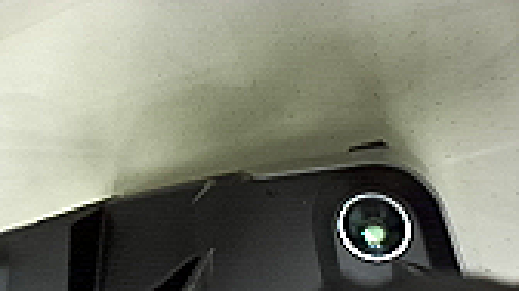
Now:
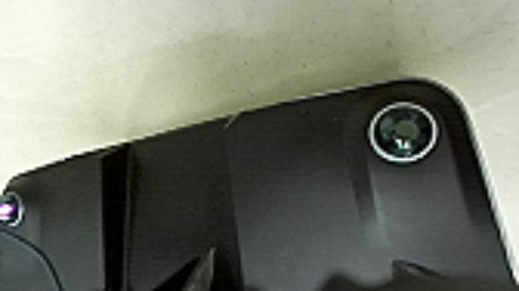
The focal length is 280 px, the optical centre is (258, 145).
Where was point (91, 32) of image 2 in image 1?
[84, 77]
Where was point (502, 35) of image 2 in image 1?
[490, 91]
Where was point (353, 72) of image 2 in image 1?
[340, 124]
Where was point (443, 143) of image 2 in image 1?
[417, 240]
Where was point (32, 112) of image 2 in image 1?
[24, 154]
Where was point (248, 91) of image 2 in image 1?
[235, 140]
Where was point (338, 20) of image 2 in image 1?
[324, 71]
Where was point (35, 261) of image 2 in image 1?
out of view
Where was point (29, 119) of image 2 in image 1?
[21, 160]
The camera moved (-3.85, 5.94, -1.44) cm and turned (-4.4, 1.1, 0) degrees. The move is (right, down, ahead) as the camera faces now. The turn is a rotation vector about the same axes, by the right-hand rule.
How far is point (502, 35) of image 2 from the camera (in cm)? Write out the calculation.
Match in image 1: (490, 91)
Lens distortion: small
With the camera's turn undone = (490, 91) rotated by (4.4, -1.1, 0) degrees = (485, 69)
Parallax in y = 69 - 35 = 34 px
Pixels from centre = 69 - 145 = -76 px
Depth = (focal length · move down - pixels from centre · move ahead) / parallax = (280 · 5.94 - (-76) · (-1.44)) / 34 = (1663.2 - 109.44) / 34 = 1553.76 / 34 = 45.7 cm
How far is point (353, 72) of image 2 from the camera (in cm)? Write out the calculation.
Match in image 1: (340, 124)
Lens distortion: small
With the camera's turn undone = (340, 124) rotated by (4.4, -1.1, 0) degrees = (335, 102)
Parallax in y = 102 - 72 = 30 px
Pixels from centre = 102 - 145 = -43 px
Depth = (focal length · move down - pixels from centre · move ahead) / parallax = (280 · 5.94 - (-43) · (-1.44)) / 30 = (1663.2 - 61.92) / 30 = 1601.28 / 30 = 53.4 cm
